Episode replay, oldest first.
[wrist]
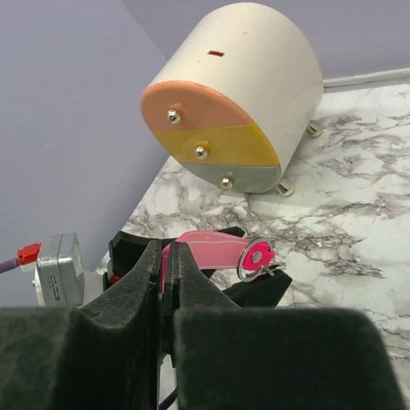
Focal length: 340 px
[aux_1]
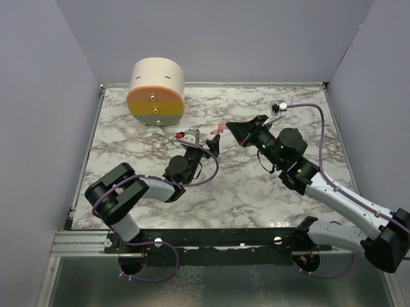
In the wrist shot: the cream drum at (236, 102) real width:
22 cm
